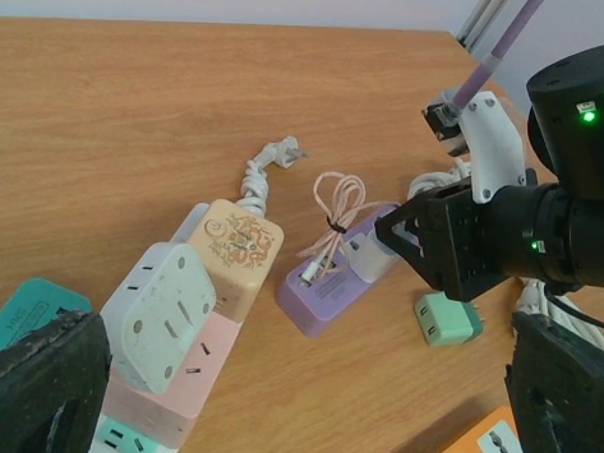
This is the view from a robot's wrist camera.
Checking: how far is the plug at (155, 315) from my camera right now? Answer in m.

It's about 0.236 m away.

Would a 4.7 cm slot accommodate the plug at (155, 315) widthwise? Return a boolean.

false

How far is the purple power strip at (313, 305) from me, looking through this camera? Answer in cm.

It's roughly 38.3 cm from the lens.

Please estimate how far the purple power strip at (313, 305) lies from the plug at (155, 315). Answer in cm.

My estimate is 17.0 cm.

